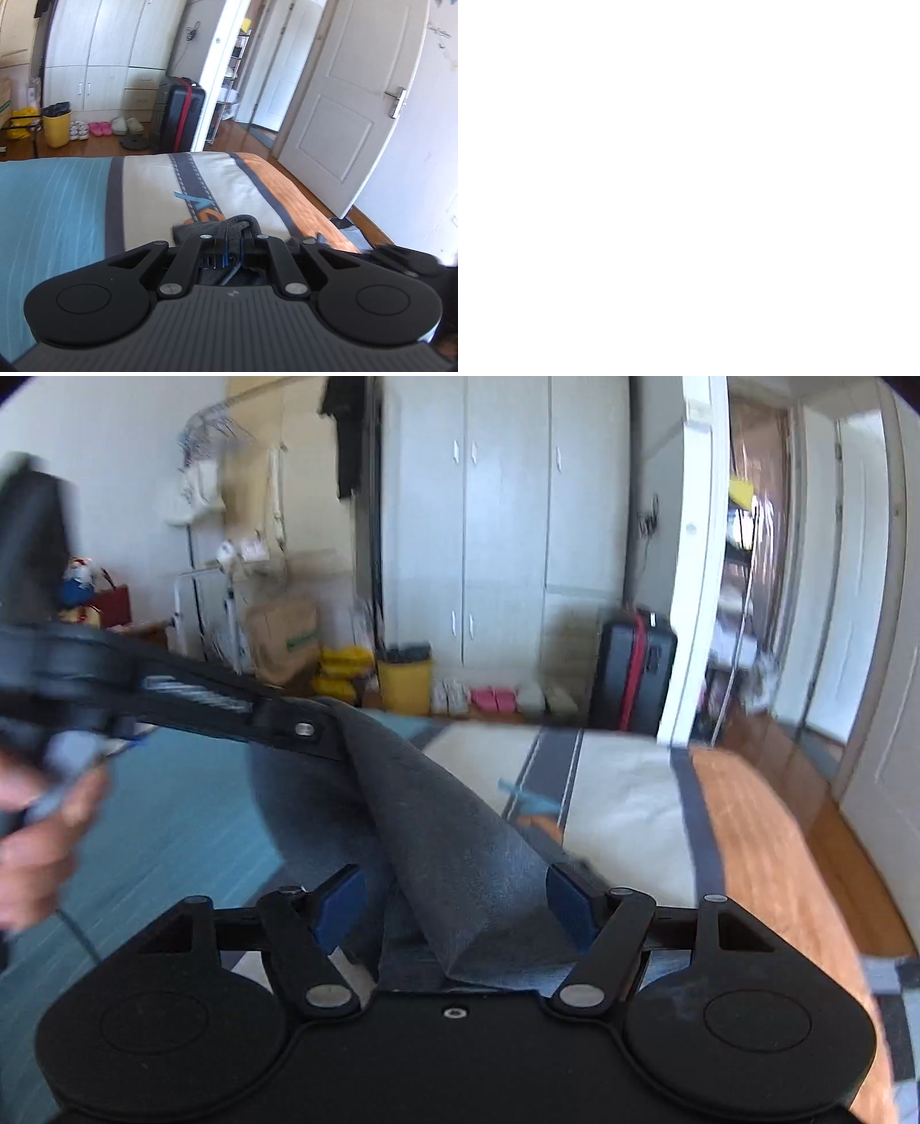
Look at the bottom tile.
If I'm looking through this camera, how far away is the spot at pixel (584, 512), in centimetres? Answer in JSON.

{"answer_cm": 152.2}

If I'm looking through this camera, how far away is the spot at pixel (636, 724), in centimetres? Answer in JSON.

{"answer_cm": 114.0}

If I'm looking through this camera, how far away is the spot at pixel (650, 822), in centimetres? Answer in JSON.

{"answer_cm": 40.5}

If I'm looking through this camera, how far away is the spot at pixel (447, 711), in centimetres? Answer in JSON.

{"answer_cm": 176.2}

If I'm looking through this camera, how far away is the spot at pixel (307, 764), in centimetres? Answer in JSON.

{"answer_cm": 18.6}

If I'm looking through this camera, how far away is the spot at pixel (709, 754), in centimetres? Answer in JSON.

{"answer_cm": 53.1}

